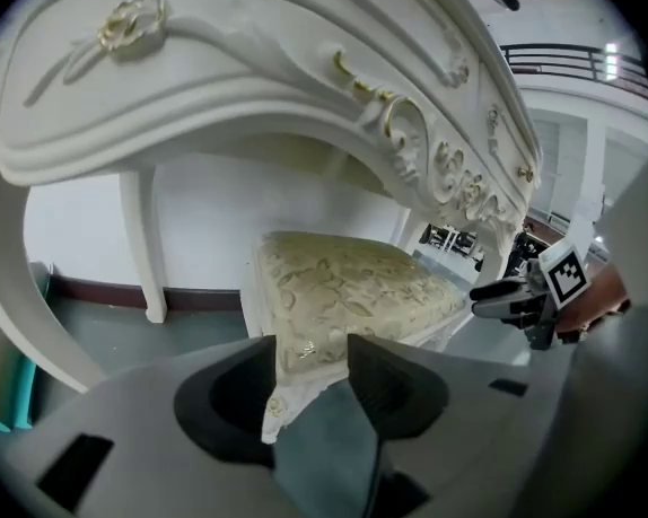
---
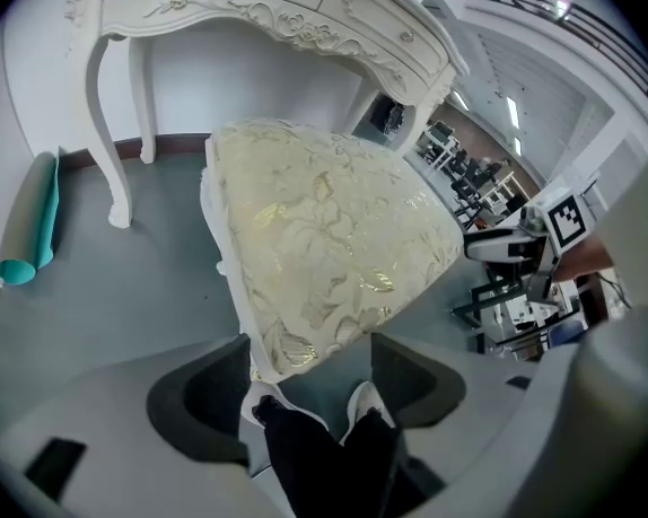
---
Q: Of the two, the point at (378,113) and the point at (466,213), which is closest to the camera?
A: the point at (466,213)
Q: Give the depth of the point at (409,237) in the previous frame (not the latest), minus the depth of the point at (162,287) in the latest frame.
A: 32.4 cm
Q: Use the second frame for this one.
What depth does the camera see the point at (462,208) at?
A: about 182.0 cm
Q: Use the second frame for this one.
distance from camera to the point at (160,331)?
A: about 29.8 cm
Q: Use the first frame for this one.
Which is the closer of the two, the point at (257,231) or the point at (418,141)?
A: the point at (418,141)
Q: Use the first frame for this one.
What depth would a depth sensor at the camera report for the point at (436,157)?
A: about 10.8 cm
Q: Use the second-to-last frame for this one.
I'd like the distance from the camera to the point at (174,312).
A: about 49.8 cm
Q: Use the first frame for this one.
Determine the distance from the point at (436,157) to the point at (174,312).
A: about 80.7 cm
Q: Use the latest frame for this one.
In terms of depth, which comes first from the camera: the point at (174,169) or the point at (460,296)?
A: the point at (174,169)
